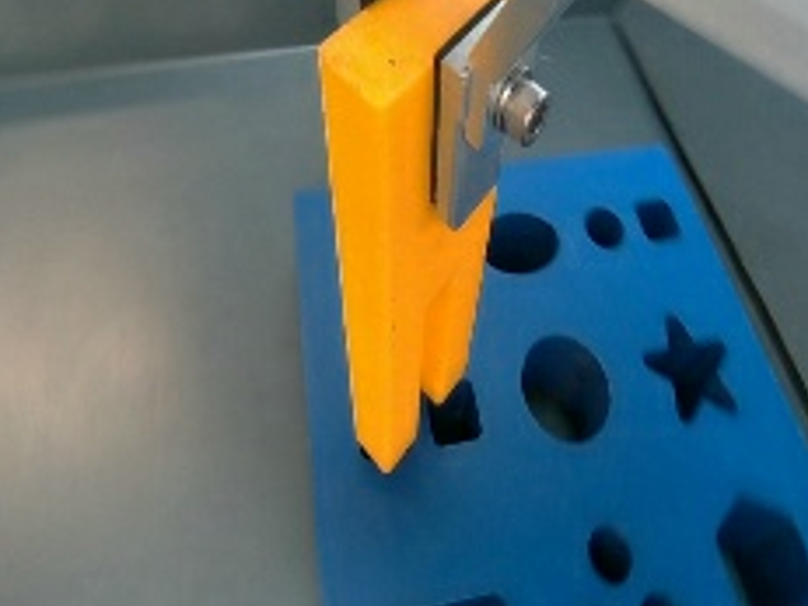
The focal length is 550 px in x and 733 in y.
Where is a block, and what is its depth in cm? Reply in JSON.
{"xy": [631, 513], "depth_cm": 23.6}
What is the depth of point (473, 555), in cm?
22.5
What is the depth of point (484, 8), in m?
0.12
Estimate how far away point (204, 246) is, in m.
0.35
